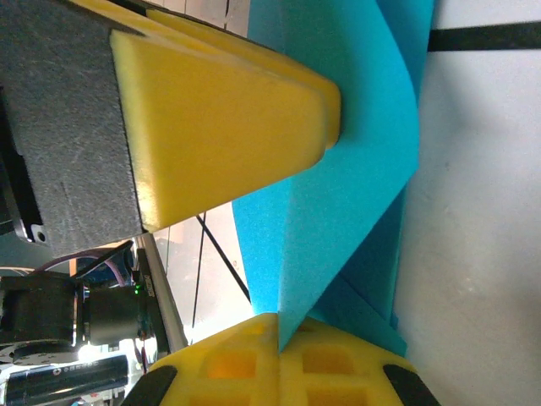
Relative to the camera, point (49,296) is deeper than point (223,347) by 0.264 m.
From the camera's viewpoint, the closer of point (279,108) and point (97,346) is point (279,108).
In camera coordinates, point (273,200) has a depth of 0.118 m.
The image puts point (406,345) at a depth of 0.071 m.
The distance between the lens and point (349,101) is 0.074 m.
The segment joining point (97,346) and point (223,347) has a length of 0.357 m.
